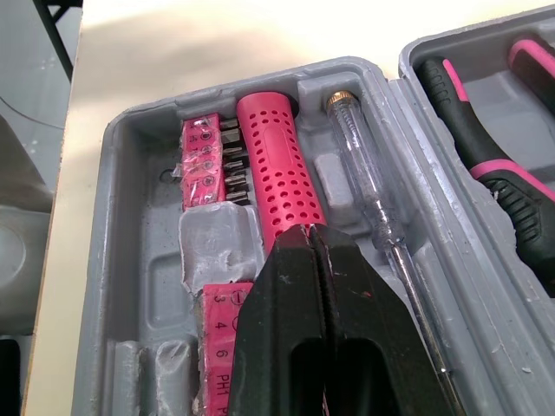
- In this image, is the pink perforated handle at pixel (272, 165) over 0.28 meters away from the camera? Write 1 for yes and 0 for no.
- 0
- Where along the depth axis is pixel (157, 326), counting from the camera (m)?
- Roughly 0.114 meters
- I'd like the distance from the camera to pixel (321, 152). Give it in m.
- Roughly 0.139 meters
